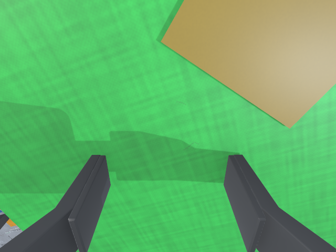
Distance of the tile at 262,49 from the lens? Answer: ~6.7 centimetres
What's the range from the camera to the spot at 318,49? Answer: ~6.7 centimetres
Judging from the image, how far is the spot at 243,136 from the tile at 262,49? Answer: ~3.6 centimetres
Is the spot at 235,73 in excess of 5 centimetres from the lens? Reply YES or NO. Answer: YES
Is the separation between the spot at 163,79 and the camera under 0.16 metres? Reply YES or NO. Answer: YES
